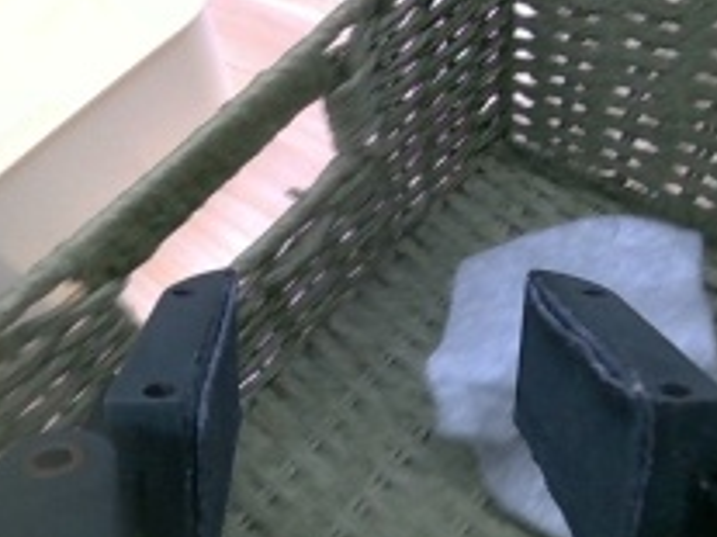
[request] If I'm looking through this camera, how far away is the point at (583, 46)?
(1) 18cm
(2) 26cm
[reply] 2
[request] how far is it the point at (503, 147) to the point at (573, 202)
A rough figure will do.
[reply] 4cm
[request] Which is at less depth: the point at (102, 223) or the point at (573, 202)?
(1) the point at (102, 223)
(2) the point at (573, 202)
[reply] 1
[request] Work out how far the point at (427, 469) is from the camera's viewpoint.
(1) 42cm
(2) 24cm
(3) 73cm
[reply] 2
